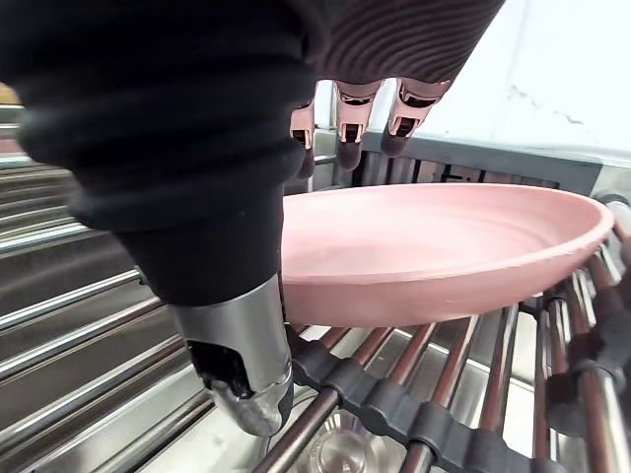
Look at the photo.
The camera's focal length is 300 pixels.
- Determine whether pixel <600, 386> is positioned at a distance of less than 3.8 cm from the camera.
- no
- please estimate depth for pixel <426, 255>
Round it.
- 19 cm
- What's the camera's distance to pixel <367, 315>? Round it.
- 9 cm
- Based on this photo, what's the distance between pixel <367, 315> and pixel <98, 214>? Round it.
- 8 cm
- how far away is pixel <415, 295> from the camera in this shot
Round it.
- 8 cm
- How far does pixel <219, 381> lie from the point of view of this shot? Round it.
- 6 cm
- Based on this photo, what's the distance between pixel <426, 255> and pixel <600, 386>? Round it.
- 13 cm
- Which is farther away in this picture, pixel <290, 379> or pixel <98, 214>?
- pixel <290, 379>
